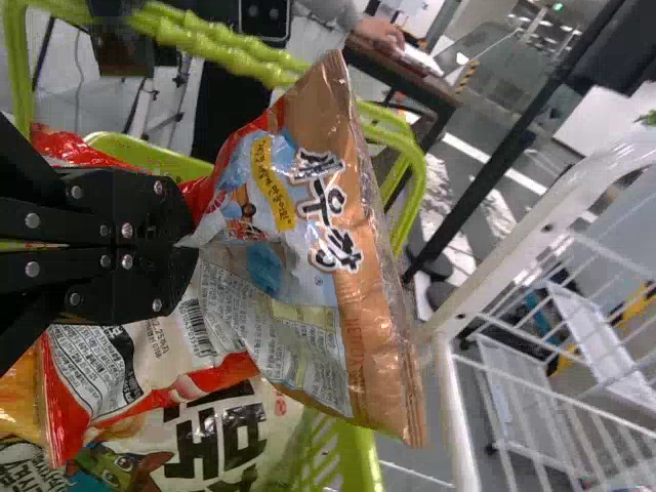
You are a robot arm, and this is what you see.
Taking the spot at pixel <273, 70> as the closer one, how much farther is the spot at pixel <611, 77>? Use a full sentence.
Along the optical axis, the spot at pixel <611, 77> is offset behind the spot at pixel <273, 70> by 1174 mm.
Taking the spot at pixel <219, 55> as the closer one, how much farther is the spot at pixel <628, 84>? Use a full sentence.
Along the optical axis, the spot at pixel <628, 84> is offset behind the spot at pixel <219, 55> by 1147 mm.
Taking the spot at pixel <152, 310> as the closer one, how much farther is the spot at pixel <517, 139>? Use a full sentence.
Along the optical axis, the spot at pixel <517, 139> is offset behind the spot at pixel <152, 310> by 1498 mm.
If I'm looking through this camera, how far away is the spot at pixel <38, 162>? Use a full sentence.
In this image, the depth of the spot at pixel <38, 162> is roughly 103 mm.
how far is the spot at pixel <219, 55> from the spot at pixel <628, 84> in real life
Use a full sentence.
The direct distance between the spot at pixel <628, 84> and the spot at pixel <219, 55> works out to 1621 mm.
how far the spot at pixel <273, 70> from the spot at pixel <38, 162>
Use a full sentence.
The spot at pixel <273, 70> and the spot at pixel <38, 162> sit about 133 mm from each other.
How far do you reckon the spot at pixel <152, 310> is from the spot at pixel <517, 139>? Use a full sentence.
Measured in 3D, the distance from the spot at pixel <152, 310> to the spot at pixel <517, 139> is 1765 mm.
